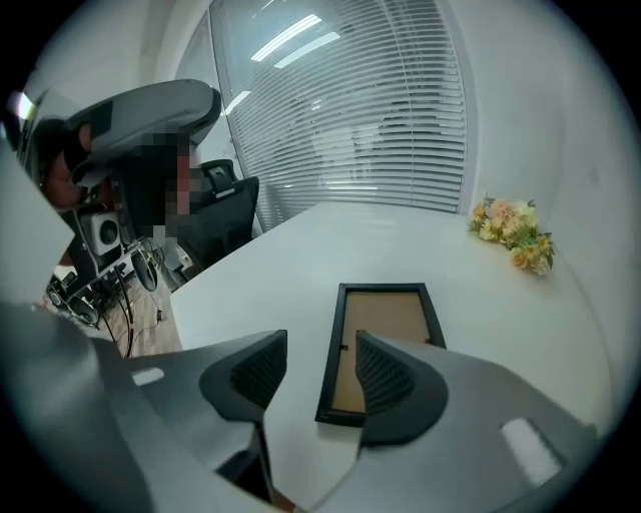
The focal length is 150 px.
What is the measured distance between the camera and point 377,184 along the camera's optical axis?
1.551 ft

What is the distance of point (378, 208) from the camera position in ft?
1.520

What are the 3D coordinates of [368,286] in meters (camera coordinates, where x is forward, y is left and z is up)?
(0.203, -0.066, -0.041)

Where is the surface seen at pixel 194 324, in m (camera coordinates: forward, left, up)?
(0.189, 0.202, -0.109)

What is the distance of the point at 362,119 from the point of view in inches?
14.94

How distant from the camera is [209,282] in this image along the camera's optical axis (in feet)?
0.906

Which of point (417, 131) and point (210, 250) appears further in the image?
point (210, 250)

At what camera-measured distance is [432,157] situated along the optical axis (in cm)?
33.1

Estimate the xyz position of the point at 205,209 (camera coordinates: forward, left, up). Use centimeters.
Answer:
(53.9, 48.7, 19.7)

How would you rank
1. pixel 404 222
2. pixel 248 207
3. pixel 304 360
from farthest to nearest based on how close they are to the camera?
pixel 248 207 > pixel 404 222 > pixel 304 360

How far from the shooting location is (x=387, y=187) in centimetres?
45.8

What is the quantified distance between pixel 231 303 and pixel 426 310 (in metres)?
0.278

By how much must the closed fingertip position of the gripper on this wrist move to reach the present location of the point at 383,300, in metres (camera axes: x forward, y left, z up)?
(0.077, -0.088, -0.004)

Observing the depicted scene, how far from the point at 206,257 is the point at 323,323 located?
0.767 m

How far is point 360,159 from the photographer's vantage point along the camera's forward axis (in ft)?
1.505

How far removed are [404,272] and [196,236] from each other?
0.769m

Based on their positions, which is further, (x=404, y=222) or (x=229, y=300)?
(x=404, y=222)

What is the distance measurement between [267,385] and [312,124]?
70.8 cm

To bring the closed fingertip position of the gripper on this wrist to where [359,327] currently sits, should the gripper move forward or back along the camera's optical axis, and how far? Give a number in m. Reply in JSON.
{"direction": "forward", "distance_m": 0.054}

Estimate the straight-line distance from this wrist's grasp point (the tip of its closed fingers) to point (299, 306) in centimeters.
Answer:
9.7

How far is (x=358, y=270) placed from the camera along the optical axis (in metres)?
0.240

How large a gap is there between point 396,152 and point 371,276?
1.357 ft

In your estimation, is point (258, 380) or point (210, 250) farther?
point (210, 250)

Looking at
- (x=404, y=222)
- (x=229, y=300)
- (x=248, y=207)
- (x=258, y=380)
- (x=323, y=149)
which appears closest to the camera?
(x=258, y=380)

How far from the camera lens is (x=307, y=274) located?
25.4 cm

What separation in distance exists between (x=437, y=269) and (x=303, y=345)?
0.726ft

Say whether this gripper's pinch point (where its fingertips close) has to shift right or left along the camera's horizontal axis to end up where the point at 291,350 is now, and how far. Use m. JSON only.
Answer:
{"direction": "left", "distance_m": 0.024}
